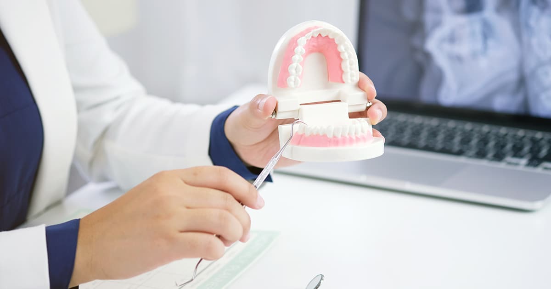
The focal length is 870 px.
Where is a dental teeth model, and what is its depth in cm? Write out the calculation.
Pixel: (320, 96)
Edge pixels: (298, 24), (340, 160)
Span in the image = sqrt((340 - 298)^2 + (160 - 24)^2) = 142 px
True span: about 11.5 cm
Distance from the camera = focal length * true span / span in the image = 870 * 11.5 / 142 = 70.5 cm
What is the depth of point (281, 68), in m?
0.70
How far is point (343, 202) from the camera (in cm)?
85.3
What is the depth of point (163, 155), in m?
0.85
